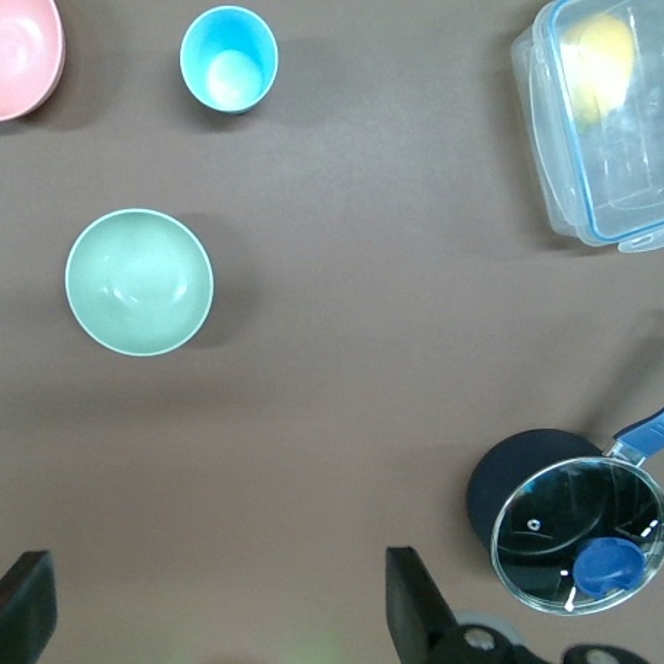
1. Find: distance between gripper tips and the green bowl seen at x=141, y=281.
16.4 in.
